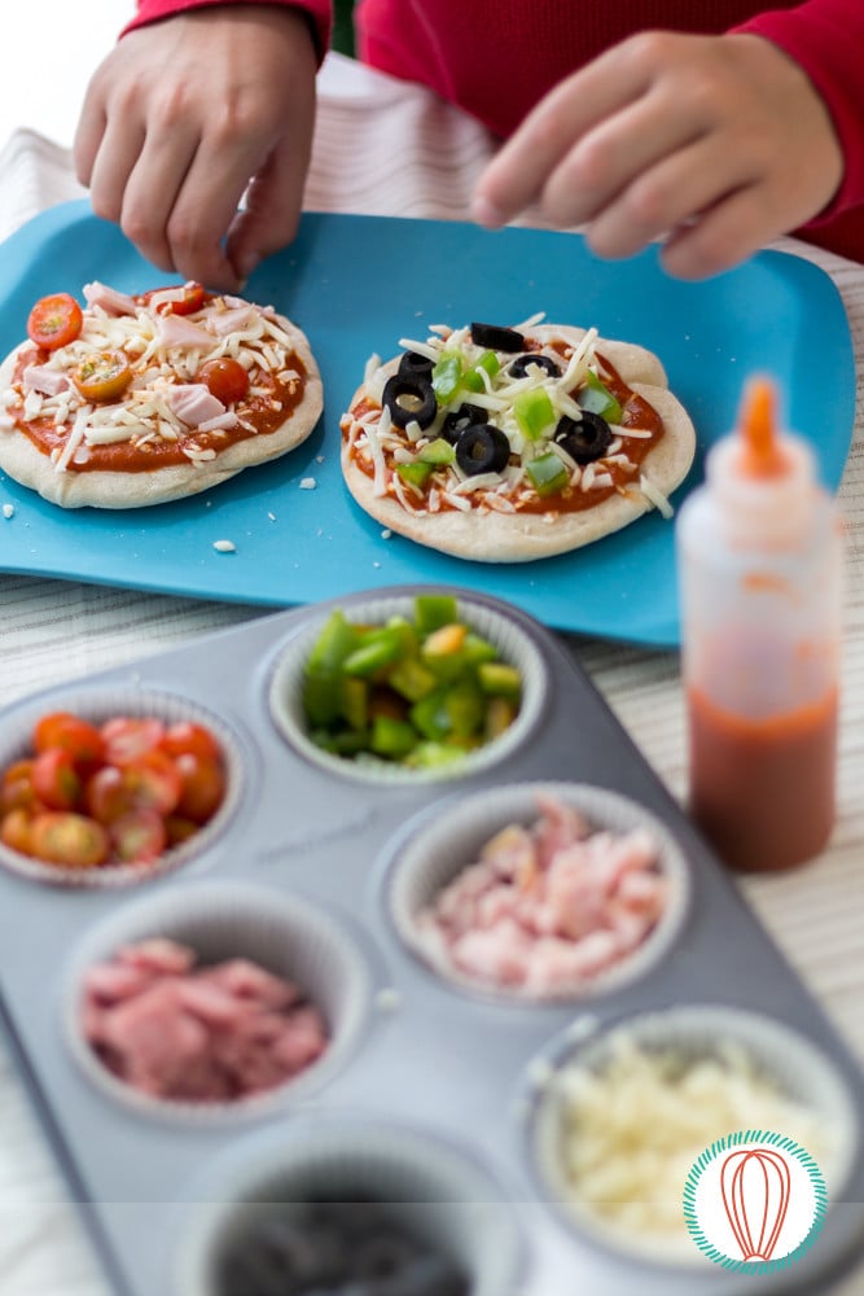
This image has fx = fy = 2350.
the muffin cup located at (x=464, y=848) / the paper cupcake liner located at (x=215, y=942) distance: 6.4 cm
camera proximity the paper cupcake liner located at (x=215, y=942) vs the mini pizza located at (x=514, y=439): the paper cupcake liner
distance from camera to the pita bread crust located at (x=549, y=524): 70.9 cm
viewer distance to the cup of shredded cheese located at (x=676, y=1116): 49.7 cm
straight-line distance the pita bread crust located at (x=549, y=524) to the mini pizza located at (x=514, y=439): 3.7 cm
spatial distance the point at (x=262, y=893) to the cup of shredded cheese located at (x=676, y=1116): 11.4 cm
